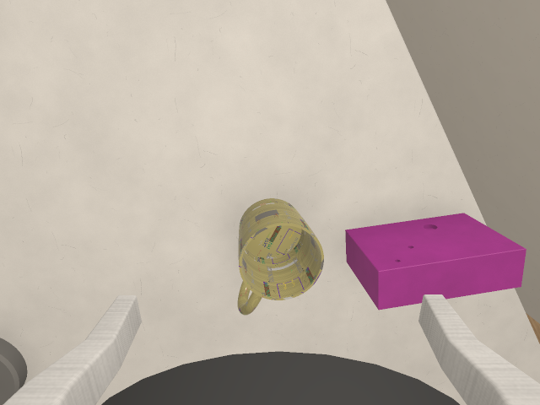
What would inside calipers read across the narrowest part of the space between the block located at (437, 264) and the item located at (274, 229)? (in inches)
1.7 inches.
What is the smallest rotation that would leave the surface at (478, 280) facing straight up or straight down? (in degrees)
0 degrees.
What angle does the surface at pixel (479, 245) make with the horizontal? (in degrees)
90 degrees.
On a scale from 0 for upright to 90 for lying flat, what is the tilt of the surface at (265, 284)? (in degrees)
2 degrees.
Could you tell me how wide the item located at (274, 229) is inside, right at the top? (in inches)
2.6 inches.
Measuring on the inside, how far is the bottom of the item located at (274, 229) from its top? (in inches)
2.7 inches.
